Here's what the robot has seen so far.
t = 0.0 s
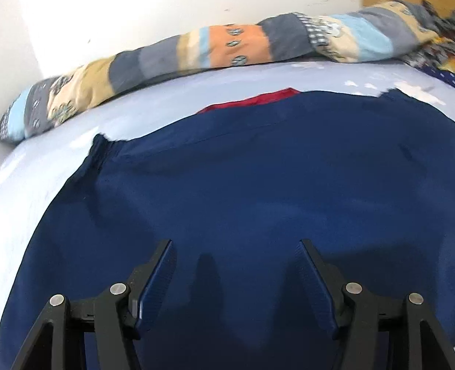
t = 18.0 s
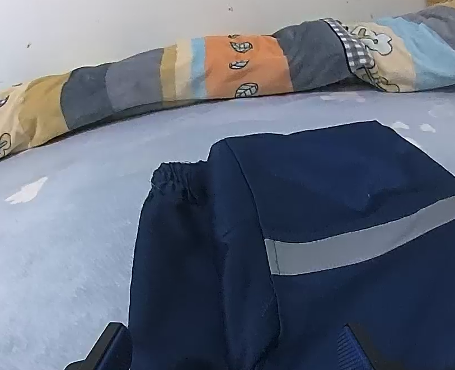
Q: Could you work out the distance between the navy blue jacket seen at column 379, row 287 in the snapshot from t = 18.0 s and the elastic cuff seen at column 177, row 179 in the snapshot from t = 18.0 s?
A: around 17.7 cm
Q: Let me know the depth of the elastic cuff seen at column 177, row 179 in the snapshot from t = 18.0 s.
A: around 28.0 cm
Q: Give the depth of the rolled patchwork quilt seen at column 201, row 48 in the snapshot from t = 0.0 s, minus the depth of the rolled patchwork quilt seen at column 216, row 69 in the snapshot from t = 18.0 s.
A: -12.5 cm
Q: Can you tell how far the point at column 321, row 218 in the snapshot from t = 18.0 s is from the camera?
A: around 23.0 cm
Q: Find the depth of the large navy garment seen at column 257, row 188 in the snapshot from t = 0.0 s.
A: around 18.5 cm
